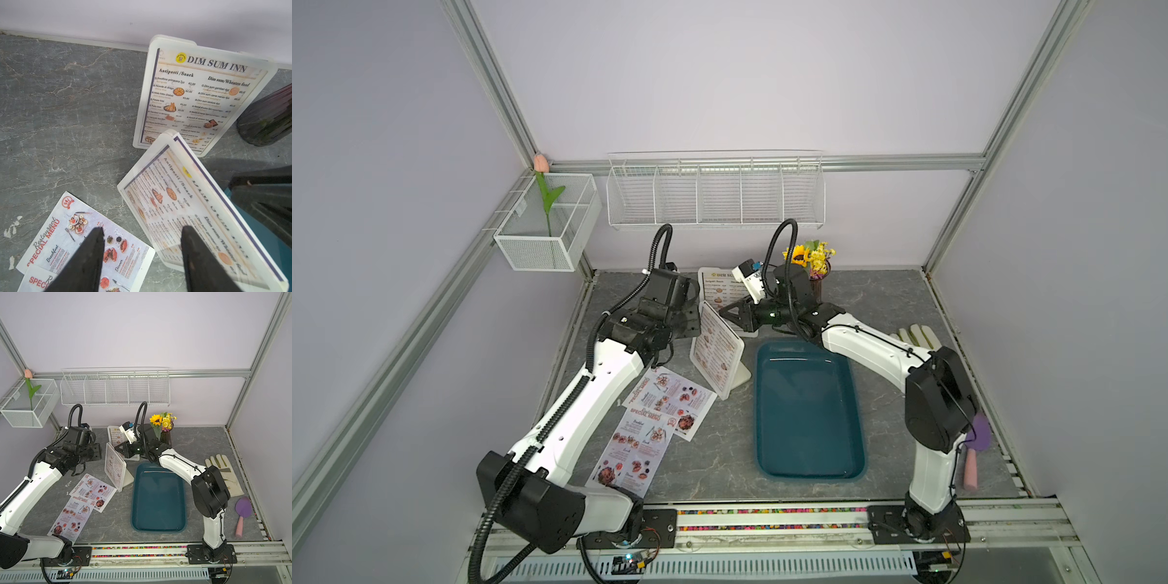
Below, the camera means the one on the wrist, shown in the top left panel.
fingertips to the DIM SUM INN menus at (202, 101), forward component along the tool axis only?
Roughly 19.7 cm.
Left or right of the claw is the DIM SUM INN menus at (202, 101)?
Right.
